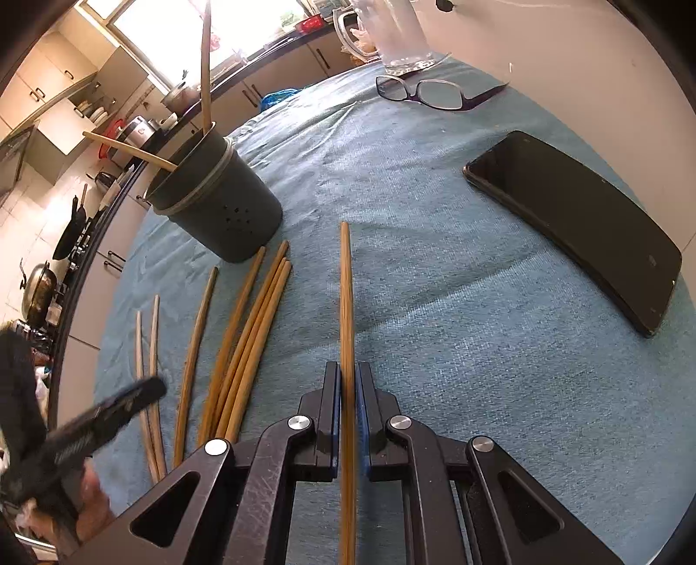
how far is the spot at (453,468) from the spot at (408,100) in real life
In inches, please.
Best guess: 12.7 inches.
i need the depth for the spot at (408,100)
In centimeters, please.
Looks like 23.0 centimeters.
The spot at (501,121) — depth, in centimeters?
It's 16.5 centimeters away.
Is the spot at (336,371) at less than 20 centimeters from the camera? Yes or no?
yes
